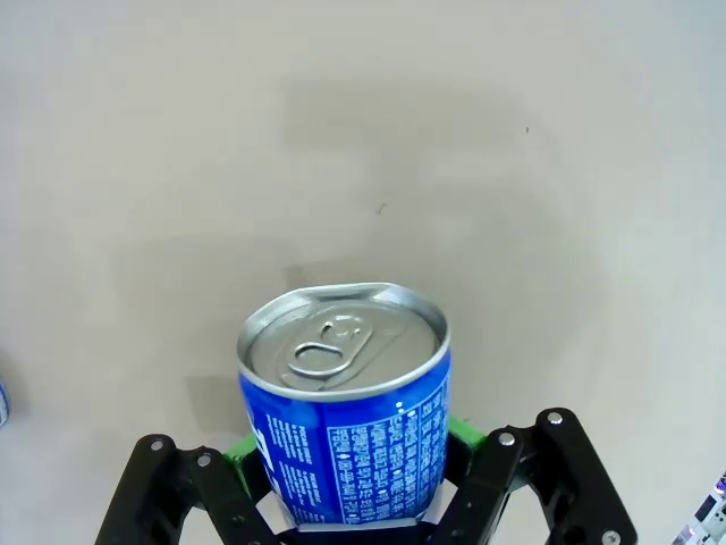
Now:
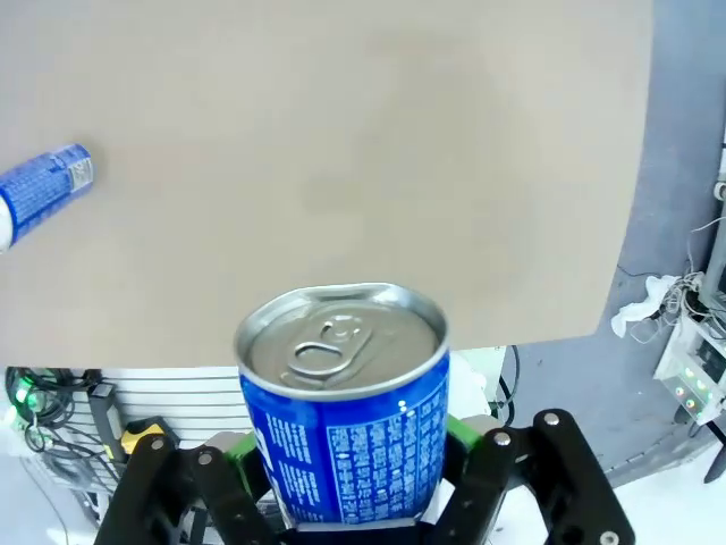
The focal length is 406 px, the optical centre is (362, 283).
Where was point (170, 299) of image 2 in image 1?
out of view
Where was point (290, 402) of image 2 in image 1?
on the gripper
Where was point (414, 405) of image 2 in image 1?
on the gripper
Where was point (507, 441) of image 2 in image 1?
on the gripper
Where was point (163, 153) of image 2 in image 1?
[134, 418]
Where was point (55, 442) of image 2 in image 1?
out of view
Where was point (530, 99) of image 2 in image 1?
[710, 370]
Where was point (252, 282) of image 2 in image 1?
out of view
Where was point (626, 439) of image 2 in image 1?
out of view
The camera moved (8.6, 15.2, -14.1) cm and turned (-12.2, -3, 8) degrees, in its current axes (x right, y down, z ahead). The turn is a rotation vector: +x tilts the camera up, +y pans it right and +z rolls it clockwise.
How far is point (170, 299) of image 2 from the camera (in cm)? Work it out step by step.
In image 1: out of view, so can't triangulate
Estimated depth ~ 38.1 cm
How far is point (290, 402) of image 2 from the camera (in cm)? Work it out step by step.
In image 1: it moves with the camera, so can't triangulate
Estimated depth ~ 7.9 cm
